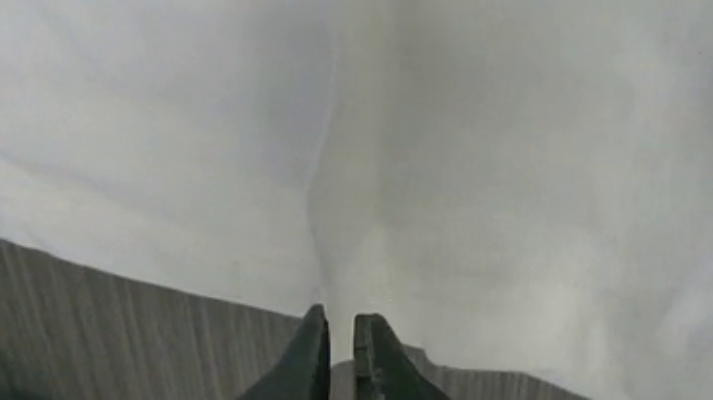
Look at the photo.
My fingers vs the white fabric @ (621,31): how far apart, left to right (mm)? Positive means right. Answer: 51
Looking at this photo, what's the depth of the white fabric @ (621,31) (mm)? Answer: 139
